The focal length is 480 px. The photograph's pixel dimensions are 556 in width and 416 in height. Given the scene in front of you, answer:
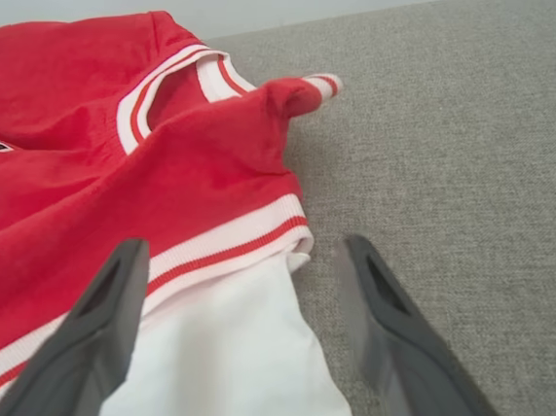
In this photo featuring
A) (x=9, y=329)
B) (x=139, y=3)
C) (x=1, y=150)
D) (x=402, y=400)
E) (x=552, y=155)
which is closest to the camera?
(x=402, y=400)

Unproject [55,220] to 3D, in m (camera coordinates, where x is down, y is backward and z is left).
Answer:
(0.004, -0.160, 0.075)

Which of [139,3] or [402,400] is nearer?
[402,400]

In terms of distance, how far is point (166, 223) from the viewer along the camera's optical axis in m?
0.166

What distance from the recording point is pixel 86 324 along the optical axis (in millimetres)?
83

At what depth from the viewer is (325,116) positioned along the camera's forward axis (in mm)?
225

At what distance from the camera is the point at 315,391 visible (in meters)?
0.123

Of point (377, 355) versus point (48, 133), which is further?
point (48, 133)

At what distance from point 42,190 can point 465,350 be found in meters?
0.169

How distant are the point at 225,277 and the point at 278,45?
0.203m

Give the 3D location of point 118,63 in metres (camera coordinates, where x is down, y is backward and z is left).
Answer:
(-0.080, -0.269, 0.088)

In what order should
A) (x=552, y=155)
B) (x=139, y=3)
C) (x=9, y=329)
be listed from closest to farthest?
(x=9, y=329)
(x=552, y=155)
(x=139, y=3)

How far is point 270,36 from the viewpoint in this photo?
0.329m

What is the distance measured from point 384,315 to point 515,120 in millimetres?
144

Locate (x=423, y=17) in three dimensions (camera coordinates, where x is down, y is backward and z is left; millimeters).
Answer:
(-117, -306, -89)

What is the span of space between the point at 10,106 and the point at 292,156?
15.3 centimetres

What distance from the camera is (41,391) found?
0.070 meters

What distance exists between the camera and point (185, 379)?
0.131 meters

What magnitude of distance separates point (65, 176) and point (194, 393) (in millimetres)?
122

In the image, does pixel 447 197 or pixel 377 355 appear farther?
pixel 447 197

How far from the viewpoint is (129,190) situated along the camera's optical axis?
0.165 metres

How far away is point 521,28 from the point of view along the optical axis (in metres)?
0.260
